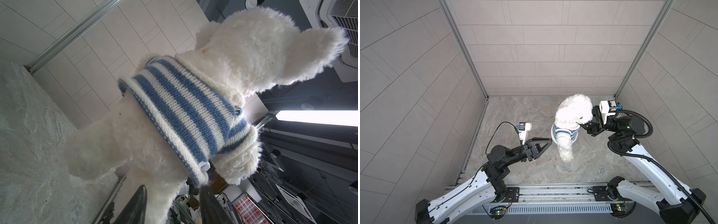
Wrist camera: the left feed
1. How far is the blue-and-white striped shirt located at (x=183, y=108) laterally from where the fingertips are?
0.010 m right
2. Find the depth of the blue-and-white striped shirt located at (x=183, y=108).
0.097 m
3. Find how much the blue-and-white striped shirt located at (x=183, y=108) is above or below the end effector axis, per the wrist camera.
0.051 m up
